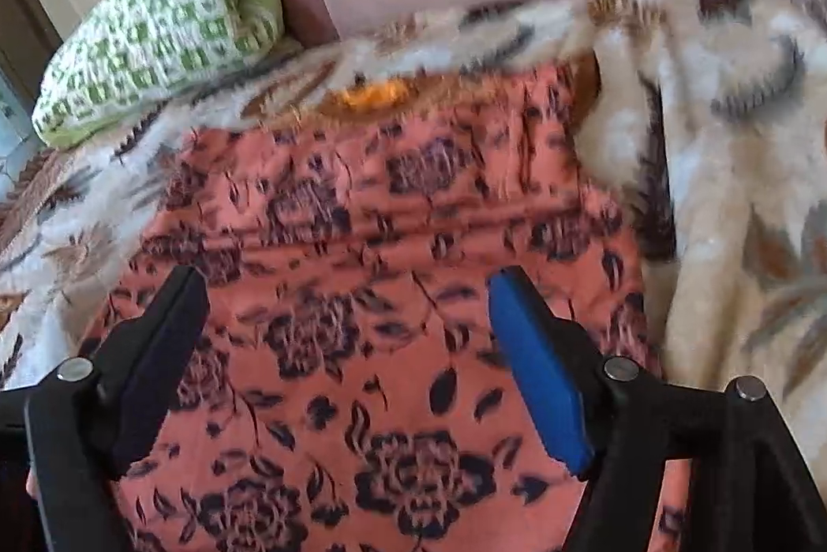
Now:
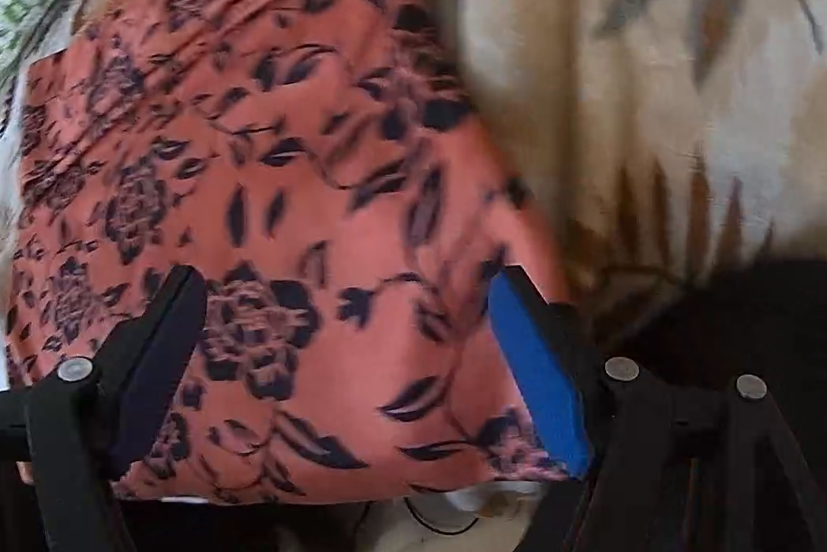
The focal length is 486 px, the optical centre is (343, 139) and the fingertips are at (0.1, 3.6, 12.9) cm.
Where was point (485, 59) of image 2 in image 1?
[677, 352]
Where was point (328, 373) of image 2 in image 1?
[481, 529]
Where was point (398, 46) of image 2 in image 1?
[624, 318]
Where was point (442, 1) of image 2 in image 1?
[650, 291]
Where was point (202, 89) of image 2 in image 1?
[425, 268]
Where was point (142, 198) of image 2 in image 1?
[324, 329]
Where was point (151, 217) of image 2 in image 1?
[332, 351]
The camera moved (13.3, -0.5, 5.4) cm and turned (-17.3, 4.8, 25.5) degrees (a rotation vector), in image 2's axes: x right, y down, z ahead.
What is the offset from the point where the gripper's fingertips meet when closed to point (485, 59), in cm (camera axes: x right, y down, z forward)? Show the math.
In image 1: (677, 352)
Lens distortion: too large to triangulate
Estimated depth ≈ 18.4 cm
Right of the camera ≈ 5.6 cm
Down from the camera ≈ -3.2 cm
From the fingertips = (right, down, depth) − fingertips = (5.6, -3.2, 18.4) − (0.1, 3.6, 12.9) = (5.5, -6.8, 5.5) cm
Is that point where the fingertips would close? no
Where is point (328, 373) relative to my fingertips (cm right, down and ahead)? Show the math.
In image 1: (481, 529)
Lens distortion: too large to triangulate
Estimated depth ≈ 19.1 cm
Right of the camera ≈ -0.6 cm
Down from the camera ≈ 10.0 cm
From the fingertips = (right, down, depth) − fingertips = (-0.6, 10.0, 19.1) − (0.1, 3.6, 12.9) = (-0.7, 6.4, 6.2) cm
Is that point where the fingertips would close? no
